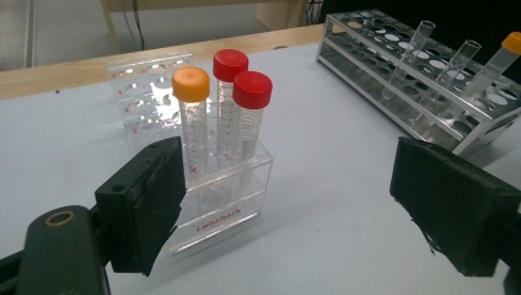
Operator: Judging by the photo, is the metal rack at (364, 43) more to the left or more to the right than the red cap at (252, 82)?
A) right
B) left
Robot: A
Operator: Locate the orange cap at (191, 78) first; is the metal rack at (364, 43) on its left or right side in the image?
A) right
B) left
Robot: A
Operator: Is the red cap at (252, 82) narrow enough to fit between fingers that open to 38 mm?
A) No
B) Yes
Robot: B
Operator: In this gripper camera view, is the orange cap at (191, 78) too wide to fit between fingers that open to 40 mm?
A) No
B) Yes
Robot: A
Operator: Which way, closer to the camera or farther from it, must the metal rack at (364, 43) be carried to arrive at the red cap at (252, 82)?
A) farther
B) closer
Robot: B
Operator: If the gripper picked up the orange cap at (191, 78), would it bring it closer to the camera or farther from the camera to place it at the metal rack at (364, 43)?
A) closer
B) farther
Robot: B
